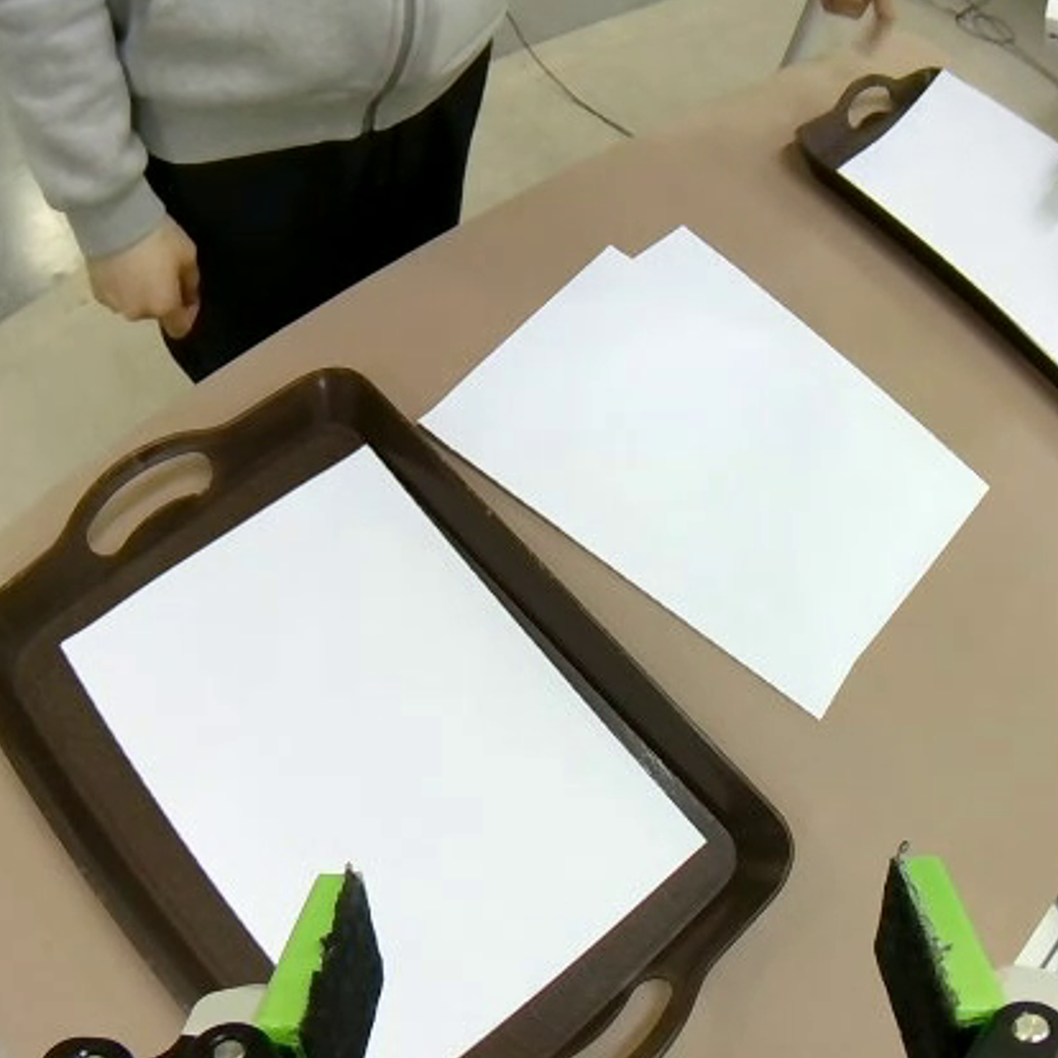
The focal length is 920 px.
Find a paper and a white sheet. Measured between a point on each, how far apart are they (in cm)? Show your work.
Paper: at (318, 693), depth ≈ 46.4 cm
White sheet: at (665, 412), depth ≈ 58.1 cm
Gap in the image plane ≈ 25.3 cm
Depth gap = 58.1 − 46.4 = 11.7 cm
Distance = √(gap in the image plane² + depth gap²) = √(25.3² + 11.7²) = 27.9 cm
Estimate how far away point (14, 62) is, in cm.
42.4
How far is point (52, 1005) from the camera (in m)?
0.38
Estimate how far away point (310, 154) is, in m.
0.66
